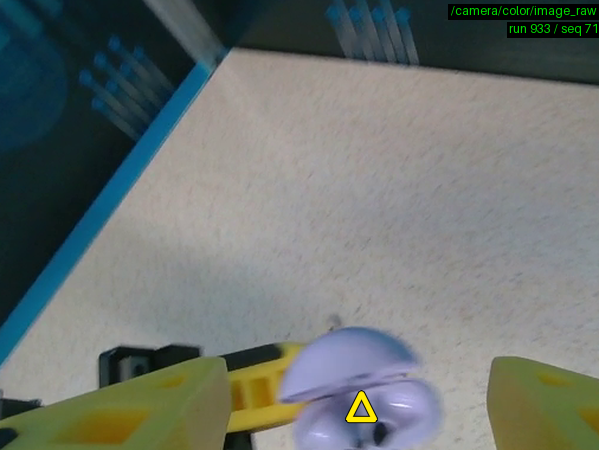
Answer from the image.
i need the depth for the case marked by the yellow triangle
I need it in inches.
5.9 inches
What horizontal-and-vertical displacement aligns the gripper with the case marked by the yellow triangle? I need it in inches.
0.1 inches to the right and 2.0 inches down
